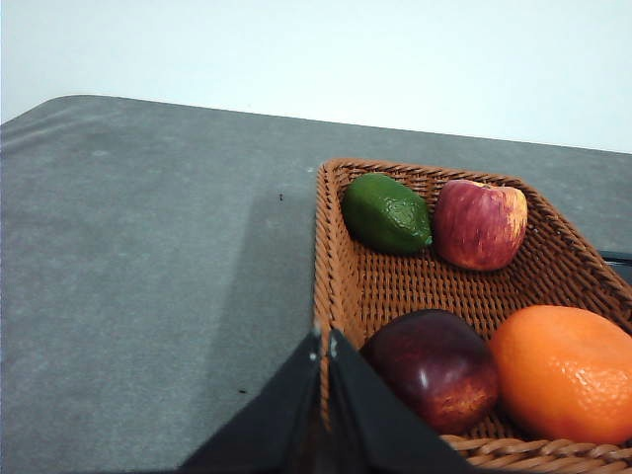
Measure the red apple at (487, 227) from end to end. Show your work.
True size ≈ 6.8 cm
Endpoints: (433, 218), (523, 233)
Size in the image = √((523 − 433)² + (233 − 218)²) = 91 px
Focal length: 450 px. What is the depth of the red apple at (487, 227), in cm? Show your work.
Distance = focal length × true size ÷ size in the image = 450 × 6.8 ÷ 91 = 33.6 cm
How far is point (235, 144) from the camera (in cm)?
59.0
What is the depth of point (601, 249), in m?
0.456
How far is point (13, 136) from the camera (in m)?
0.524
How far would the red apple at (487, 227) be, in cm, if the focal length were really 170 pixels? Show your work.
Distance = focal length × true size ÷ size in the image = 170 × 6.8 ÷ 91 = 12.7 cm
